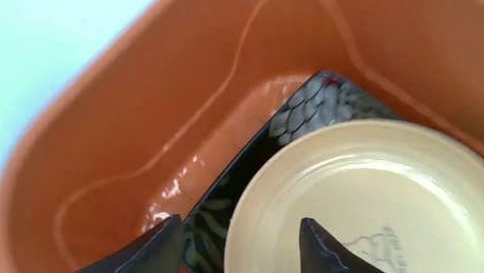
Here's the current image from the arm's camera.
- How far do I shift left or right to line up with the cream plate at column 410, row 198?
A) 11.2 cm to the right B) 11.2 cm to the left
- A)
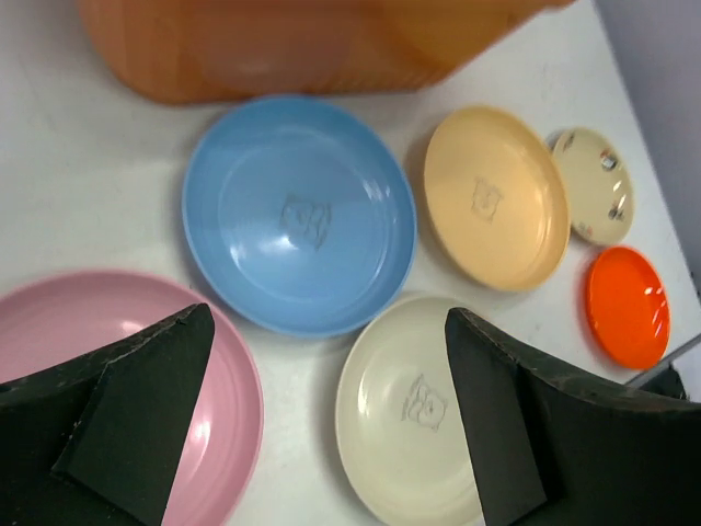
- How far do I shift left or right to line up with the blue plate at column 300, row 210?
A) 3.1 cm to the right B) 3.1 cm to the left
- B)
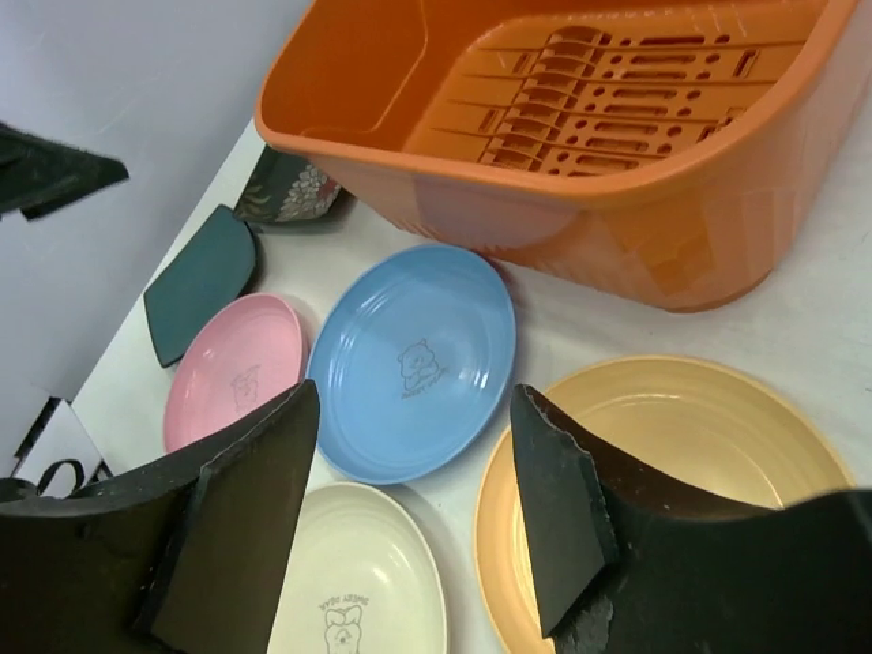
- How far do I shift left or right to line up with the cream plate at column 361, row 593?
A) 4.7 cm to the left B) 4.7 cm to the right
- A)
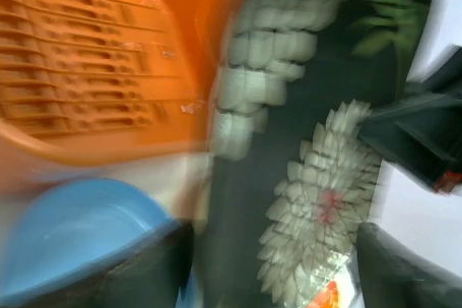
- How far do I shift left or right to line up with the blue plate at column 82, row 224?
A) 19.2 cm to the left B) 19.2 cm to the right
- A)
